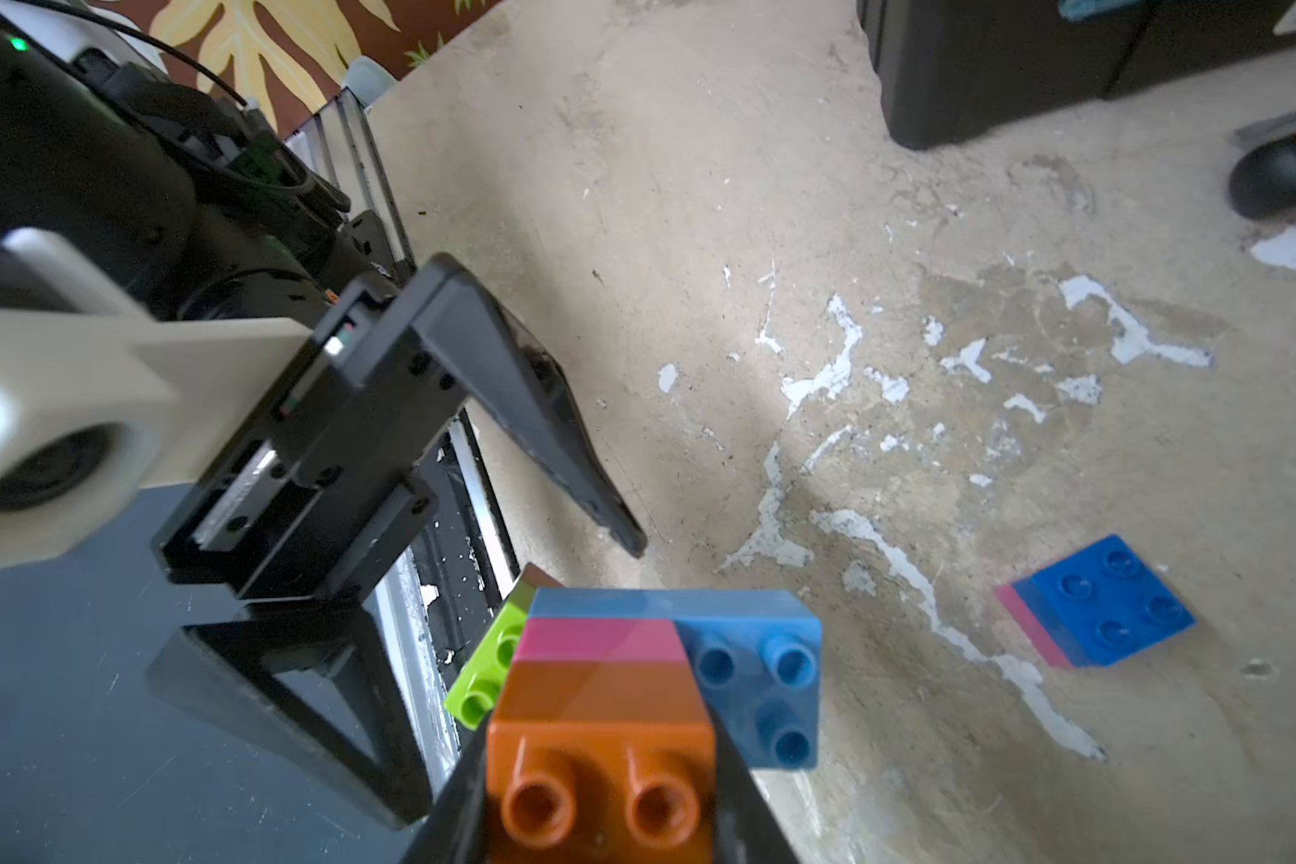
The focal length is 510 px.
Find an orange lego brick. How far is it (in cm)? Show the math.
Pixel: (602, 732)
Edge pixels: (486, 780), (713, 780)
Span in the image = 713 - 486 = 227 px
Actual span ≈ 3.1 cm
Depth = focal length · actual span / span in the image = 510 · 3.1 / 227 = 7.0 cm
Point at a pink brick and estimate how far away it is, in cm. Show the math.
Pixel: (557, 638)
Edge pixels: (519, 640), (678, 640)
Span in the image = 678 - 519 = 159 px
Actual span ≈ 3.0 cm
Depth = focal length · actual span / span in the image = 510 · 3.0 / 159 = 9.6 cm
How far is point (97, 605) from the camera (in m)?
0.405
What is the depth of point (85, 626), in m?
0.403
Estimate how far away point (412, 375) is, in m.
0.145
